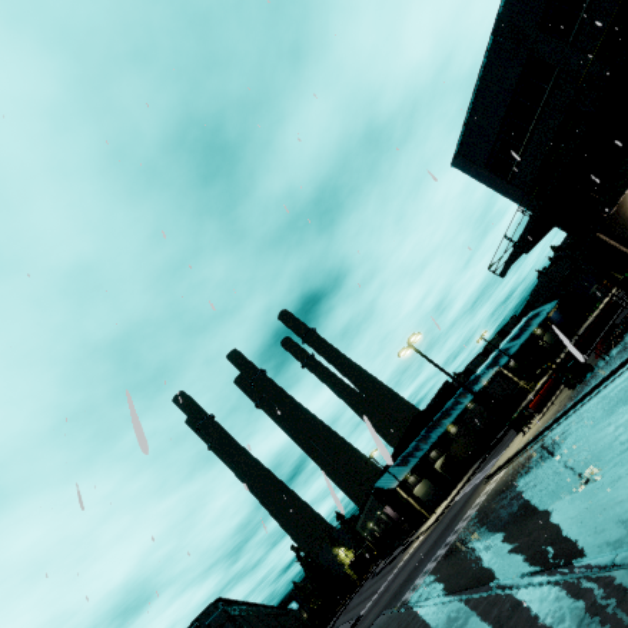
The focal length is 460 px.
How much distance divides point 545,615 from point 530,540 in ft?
18.1

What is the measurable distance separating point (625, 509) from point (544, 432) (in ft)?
56.3

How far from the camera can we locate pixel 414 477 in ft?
197

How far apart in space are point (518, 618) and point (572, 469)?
23.1ft

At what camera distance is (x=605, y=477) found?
10234 millimetres

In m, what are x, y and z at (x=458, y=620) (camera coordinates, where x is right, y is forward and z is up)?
(3.81, 10.95, -8.05)

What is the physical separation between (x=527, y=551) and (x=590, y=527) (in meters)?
3.07

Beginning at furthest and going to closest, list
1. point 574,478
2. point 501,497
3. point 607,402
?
point 501,497 > point 607,402 > point 574,478

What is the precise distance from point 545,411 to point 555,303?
5662 cm

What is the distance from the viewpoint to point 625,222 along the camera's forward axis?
85.4ft

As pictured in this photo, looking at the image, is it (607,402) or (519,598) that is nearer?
(519,598)

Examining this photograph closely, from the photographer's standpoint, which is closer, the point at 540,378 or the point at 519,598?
the point at 519,598

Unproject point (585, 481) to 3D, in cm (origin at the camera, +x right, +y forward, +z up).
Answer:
(722, 1132, -446)

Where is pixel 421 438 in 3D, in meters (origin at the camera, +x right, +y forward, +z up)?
(15.21, 61.91, -17.71)

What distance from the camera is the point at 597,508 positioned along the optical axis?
30.2ft

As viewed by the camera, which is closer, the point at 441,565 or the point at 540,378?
the point at 441,565

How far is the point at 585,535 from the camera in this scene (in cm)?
865

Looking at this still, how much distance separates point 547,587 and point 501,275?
25.4m

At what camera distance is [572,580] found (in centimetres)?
697

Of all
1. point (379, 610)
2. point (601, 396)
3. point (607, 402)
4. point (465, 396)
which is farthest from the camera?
point (465, 396)

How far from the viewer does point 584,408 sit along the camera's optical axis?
1920cm

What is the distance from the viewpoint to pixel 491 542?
615 inches

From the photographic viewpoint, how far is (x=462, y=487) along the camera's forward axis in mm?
46012
